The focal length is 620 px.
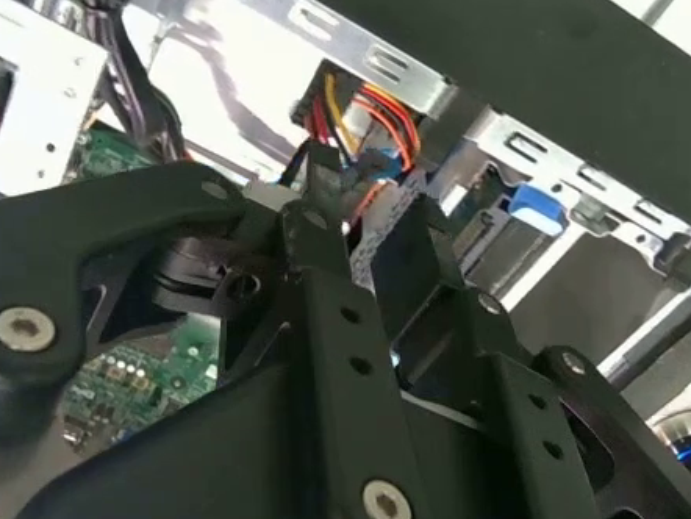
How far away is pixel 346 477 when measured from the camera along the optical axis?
0.211ft

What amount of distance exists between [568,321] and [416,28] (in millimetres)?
167

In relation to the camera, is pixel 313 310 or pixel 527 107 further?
pixel 527 107

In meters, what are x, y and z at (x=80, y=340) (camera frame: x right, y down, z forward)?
(-0.030, 0.009, 0.069)

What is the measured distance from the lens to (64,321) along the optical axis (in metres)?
0.070

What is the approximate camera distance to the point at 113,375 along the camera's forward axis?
43.0 centimetres

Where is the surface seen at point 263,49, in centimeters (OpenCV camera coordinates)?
(-4.4, -11.2, 32.6)

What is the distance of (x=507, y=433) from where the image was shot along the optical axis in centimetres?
8.7

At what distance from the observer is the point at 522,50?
15.5 cm

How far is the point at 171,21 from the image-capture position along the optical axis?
262 mm

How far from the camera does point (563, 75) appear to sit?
0.159 m

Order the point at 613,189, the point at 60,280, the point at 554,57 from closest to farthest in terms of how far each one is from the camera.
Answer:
the point at 60,280, the point at 554,57, the point at 613,189

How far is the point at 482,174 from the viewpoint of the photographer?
0.693 feet

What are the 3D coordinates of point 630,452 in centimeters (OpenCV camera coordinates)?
(4.6, 3.1, 10.3)

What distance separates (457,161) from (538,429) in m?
0.142

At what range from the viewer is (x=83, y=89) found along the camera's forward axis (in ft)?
0.567

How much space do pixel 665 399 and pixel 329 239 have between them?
16.9 centimetres

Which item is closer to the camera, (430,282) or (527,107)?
(430,282)

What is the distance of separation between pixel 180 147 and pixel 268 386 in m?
0.220

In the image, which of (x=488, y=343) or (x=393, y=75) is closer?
(x=488, y=343)

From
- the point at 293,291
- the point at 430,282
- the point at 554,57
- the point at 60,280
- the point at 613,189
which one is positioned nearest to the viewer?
the point at 60,280

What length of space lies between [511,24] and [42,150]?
13.9 centimetres
